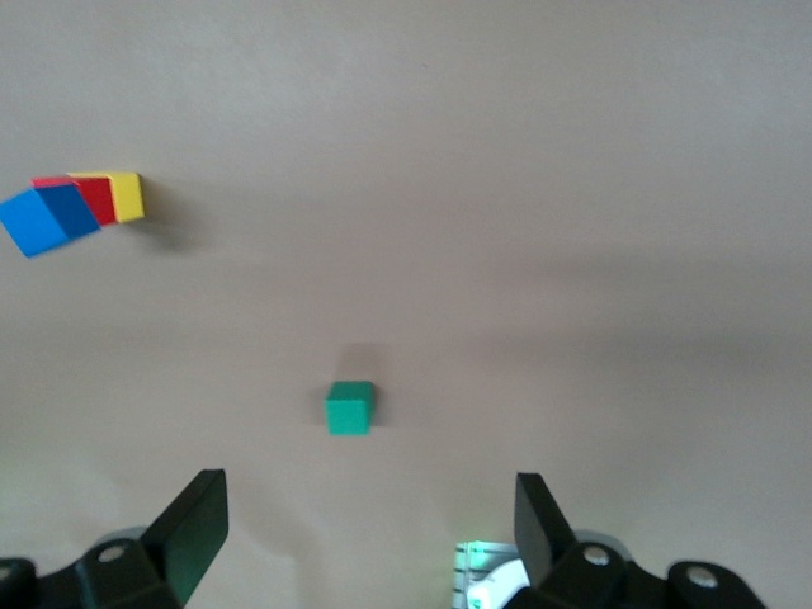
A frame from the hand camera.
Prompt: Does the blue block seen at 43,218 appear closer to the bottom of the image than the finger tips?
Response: No.

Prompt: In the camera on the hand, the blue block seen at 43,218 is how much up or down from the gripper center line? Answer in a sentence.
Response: In the gripper frame, the vertical correction needed to align with the blue block seen at 43,218 is 4.2 inches up.

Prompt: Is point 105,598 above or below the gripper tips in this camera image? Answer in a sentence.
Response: Point 105,598 appears below the gripper tips in the camera image.

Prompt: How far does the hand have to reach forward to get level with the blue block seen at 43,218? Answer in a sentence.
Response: The approach depth from the fingertips to the blue block seen at 43,218 is about 11.3 inches.

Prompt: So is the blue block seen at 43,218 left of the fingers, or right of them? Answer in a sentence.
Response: Aligning the TCP with the blue block seen at 43,218 requires a shift to the left.

